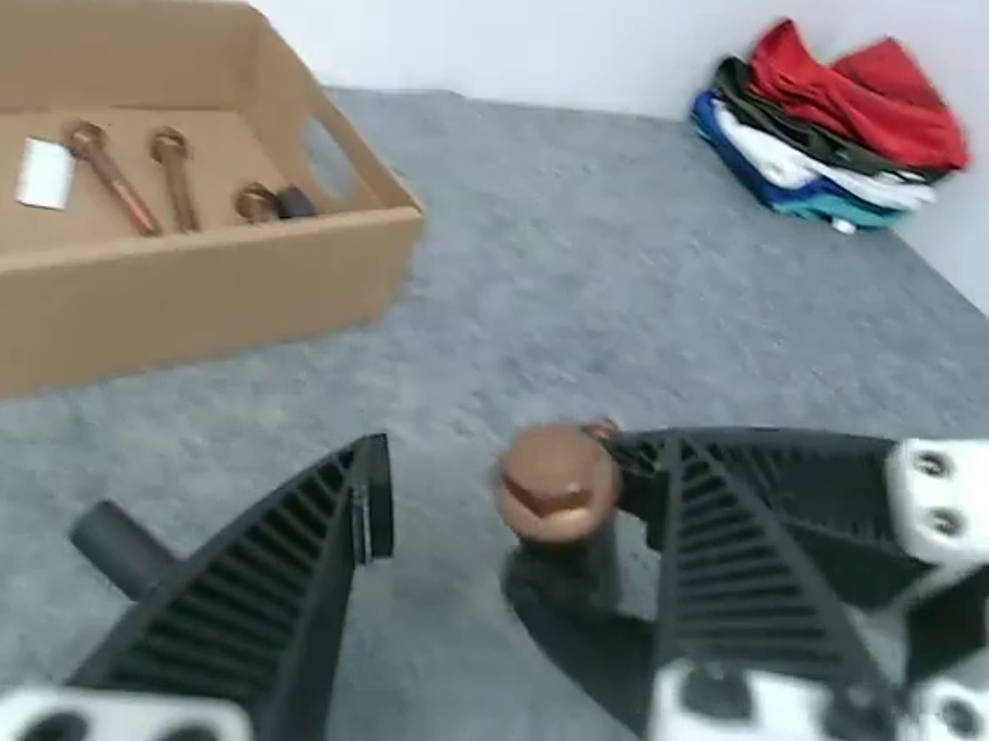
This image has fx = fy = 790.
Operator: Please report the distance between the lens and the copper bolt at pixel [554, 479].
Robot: 12.5 cm
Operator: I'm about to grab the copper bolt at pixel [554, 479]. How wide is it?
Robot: 2.1 cm
